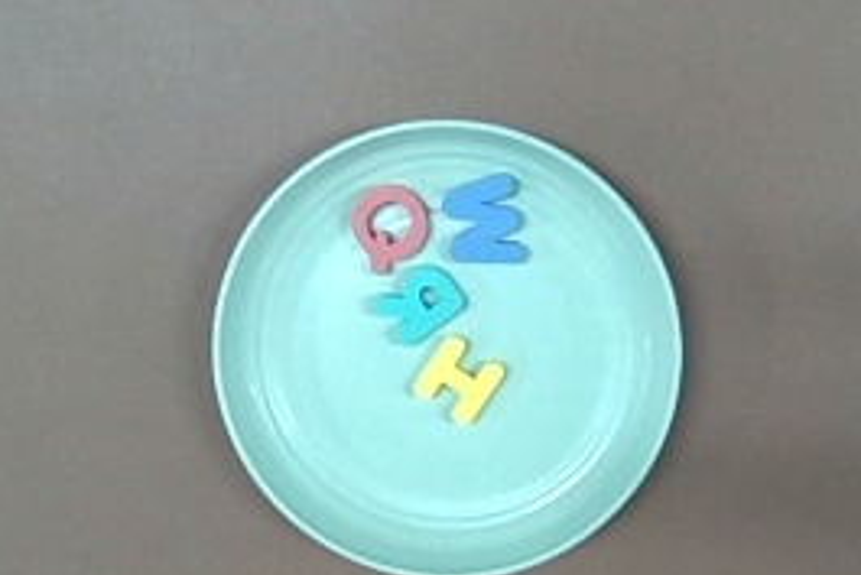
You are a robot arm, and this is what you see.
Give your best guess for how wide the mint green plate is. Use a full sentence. The mint green plate has a width of 0.201 meters.
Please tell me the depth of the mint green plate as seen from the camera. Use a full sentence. The depth of the mint green plate is 0.571 meters.
